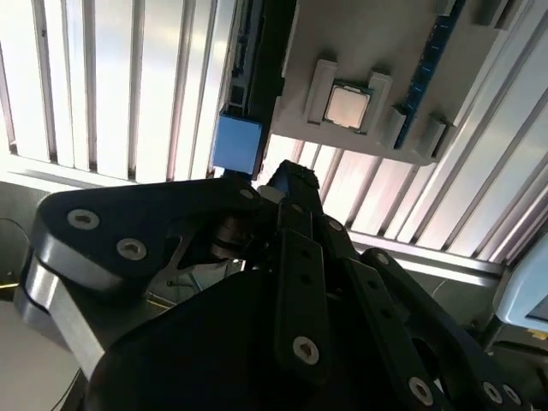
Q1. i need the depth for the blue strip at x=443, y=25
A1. The range from the camera to the blue strip at x=443, y=25 is 0.252 meters.

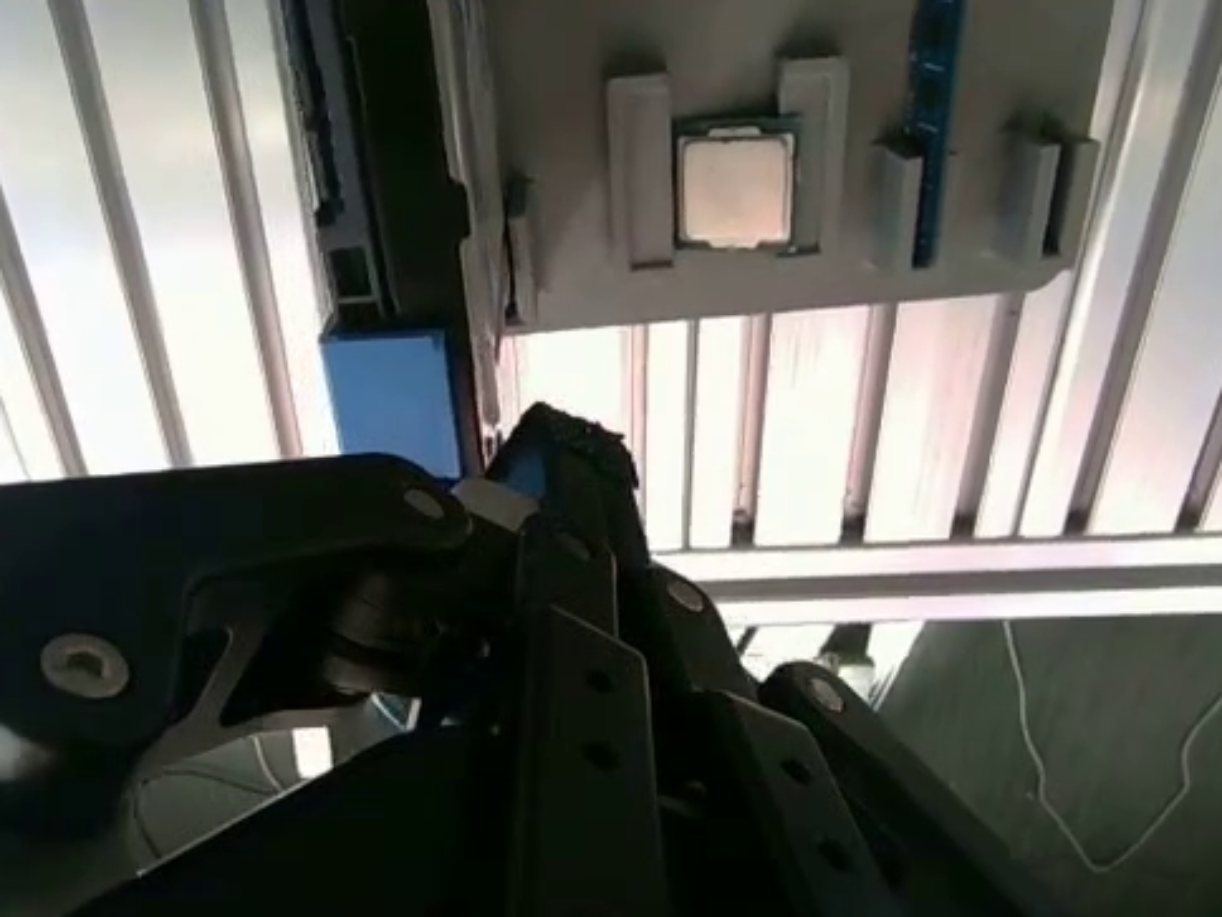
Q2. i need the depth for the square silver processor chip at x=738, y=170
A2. The range from the camera to the square silver processor chip at x=738, y=170 is 0.281 meters.

